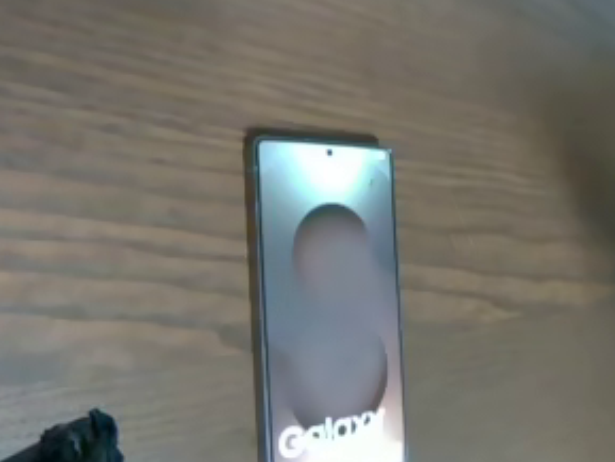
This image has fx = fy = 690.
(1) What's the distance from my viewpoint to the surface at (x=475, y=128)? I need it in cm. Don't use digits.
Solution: forty centimetres
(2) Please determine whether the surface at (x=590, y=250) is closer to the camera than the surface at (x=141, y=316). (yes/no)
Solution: no
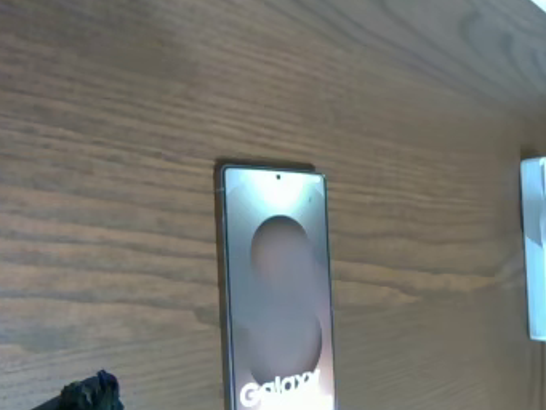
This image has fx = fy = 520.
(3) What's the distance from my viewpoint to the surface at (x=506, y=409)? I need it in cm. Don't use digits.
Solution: forty-nine centimetres
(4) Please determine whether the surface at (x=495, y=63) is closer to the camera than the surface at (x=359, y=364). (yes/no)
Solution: no
